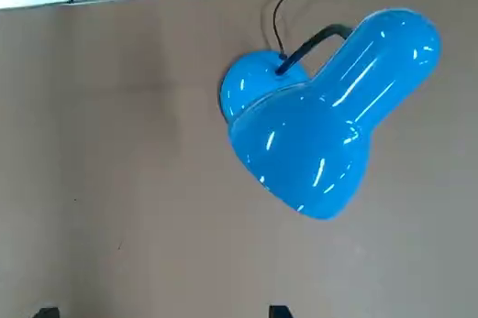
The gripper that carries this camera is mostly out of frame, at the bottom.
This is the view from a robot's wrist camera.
Would a move to the left bring the gripper in line with the blue lamp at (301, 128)?
No
remaining end effector advance to the blue lamp? Reply in plain English.
That'd be 8 centimetres.
